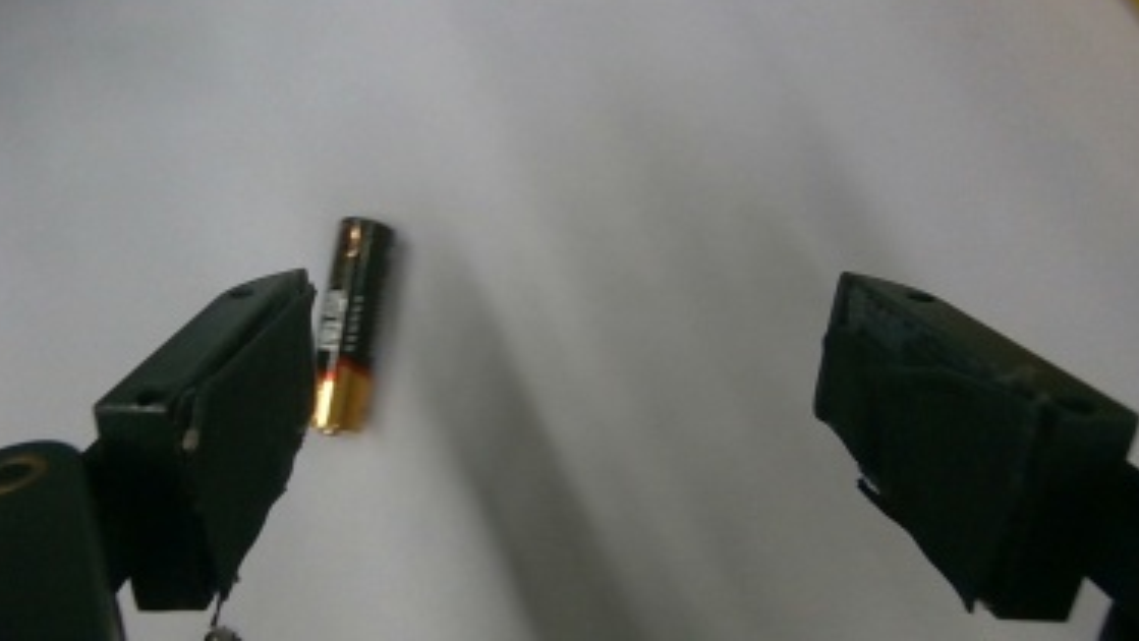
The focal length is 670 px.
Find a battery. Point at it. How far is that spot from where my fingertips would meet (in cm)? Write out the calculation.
Where the fingertips would meet: at (552, 312), depth ~ 11.2 cm
Battery: at (349, 325), depth ~ 15.1 cm
Forward = object depth - fingertip depth = 15.1 - 11.2 = 3.9 cm
Right of the fingertips ~ -4.3 cm
Down from the fingertips ~ 0.5 cm
Distance = sqrt(forward**2 + right**2 + down**2) = sqrt(3.9**2 + (-4.3)**2 + 0.5**2) = 5.8 cm
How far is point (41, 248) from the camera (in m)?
0.169
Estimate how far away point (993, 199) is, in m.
0.175
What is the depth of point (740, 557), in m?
0.155
